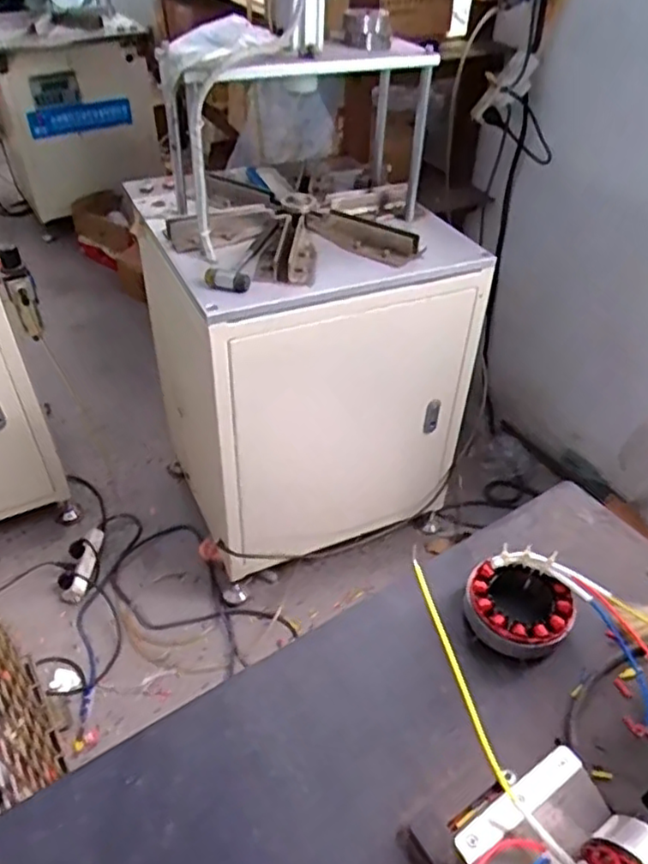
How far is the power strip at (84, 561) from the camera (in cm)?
154.2
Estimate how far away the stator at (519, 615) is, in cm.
56.1
